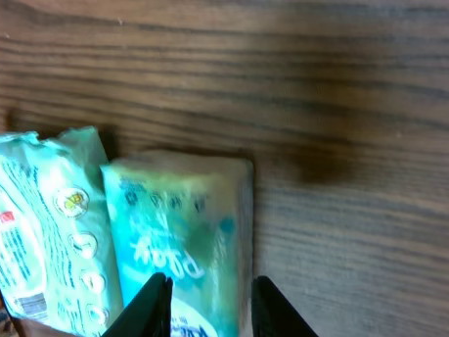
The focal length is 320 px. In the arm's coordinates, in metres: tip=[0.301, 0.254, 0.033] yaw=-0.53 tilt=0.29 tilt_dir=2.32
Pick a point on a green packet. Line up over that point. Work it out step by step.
Green packet: pixel (29, 179)
Where the gripper would land: (221, 285)
Error right in the picture: about -0.072 m
Error up in the picture: about 0.025 m
Picture right, in the arm's axes = (cos(yaw), sin(yaw)) = (cos(-0.53), sin(-0.53)) = (0.863, -0.506)
Picture up, in the arm's axes = (-sin(yaw), cos(yaw)) = (0.506, 0.863)
Move = error right * picture right + error up * picture up = -0.072 * (0.863, -0.506) + 0.025 * (0.506, 0.863) = (-0.049, 0.058) m
Goal = tip + move = (0.301, 0.254) + (-0.049, 0.058) = (0.252, 0.312) m
Length of the move = sqrt((-0.049)^2 + 0.058^2) = 0.076 m
Lined up before the move (within 0.02 m)? 0.076 >= 0.02, so no
